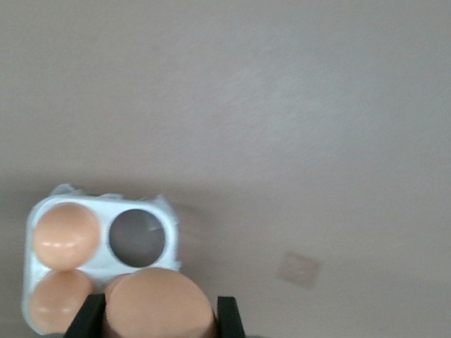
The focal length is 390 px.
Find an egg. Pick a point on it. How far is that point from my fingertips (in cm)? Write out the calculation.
Where the fingertips would meet: pixel (163, 317), depth ≈ 16.4 cm
Egg: pixel (67, 230), depth ≈ 25.1 cm
Ahead = object depth − fingertip depth = 25.1 − 16.4 = 8.7 cm
Right of the fingertips ≈ -6.8 cm
Down from the fingertips ≈ -2.5 cm
Total distance = √(ahead² + right² + down²) = √(8.7² + (-6.8)² + (-2.5)²) = 11.3 cm
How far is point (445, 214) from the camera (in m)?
0.296
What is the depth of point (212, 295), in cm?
30.2
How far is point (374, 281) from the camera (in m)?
0.301
